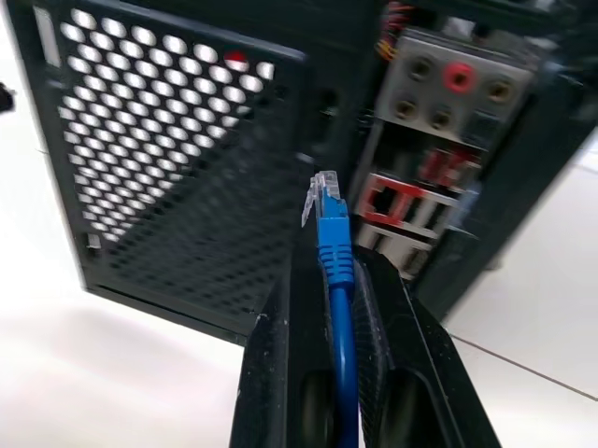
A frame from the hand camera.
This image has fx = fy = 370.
Between the point at 205,44 and the point at 348,283, the one lying at greater depth is the point at 205,44.
Relative to the point at 569,77, the point at 420,204 is further back by 0.03 metres.
The additional distance from the camera to the point at 422,264, beyond the point at 448,55, is 0.04 metres.
The point at 561,102 appears at a camera distance of 0.10 metres.
The actual distance between the point at 348,283 and the point at 569,77 is close to 0.08 metres.
The distance separating the point at 420,204 and the point at 205,44 is roughly 0.08 metres.
